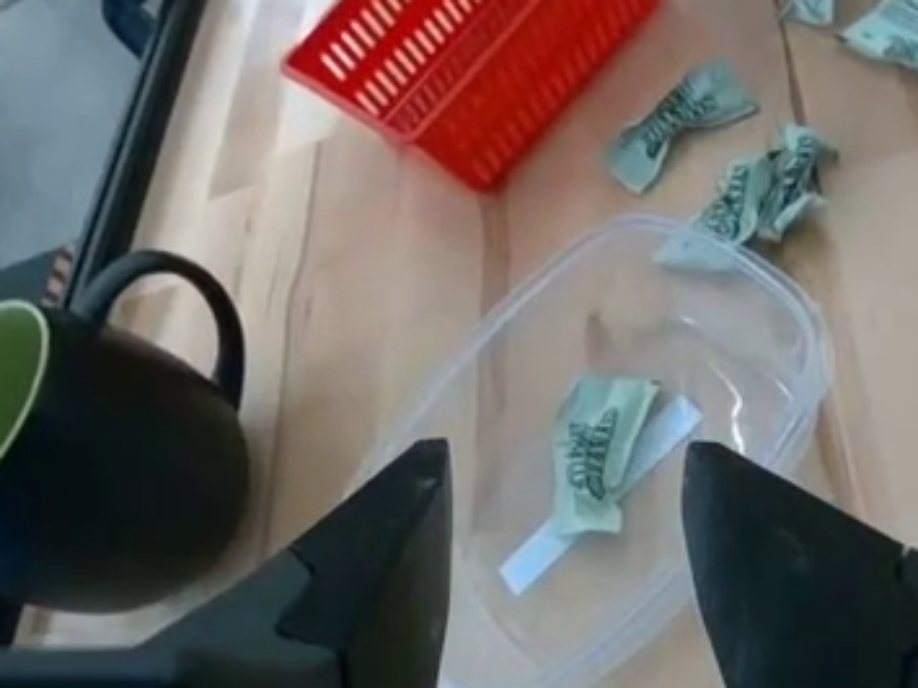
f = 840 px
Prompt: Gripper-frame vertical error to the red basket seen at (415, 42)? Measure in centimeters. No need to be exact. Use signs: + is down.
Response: -5

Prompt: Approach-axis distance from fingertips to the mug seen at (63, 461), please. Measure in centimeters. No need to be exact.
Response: 13

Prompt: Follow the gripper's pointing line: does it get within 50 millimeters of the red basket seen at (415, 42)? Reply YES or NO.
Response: NO

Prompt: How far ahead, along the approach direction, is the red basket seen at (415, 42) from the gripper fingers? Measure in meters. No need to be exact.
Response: 0.33

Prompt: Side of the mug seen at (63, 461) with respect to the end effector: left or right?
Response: left

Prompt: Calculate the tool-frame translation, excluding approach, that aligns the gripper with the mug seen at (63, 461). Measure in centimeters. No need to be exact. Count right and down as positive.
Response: (-15, 7)

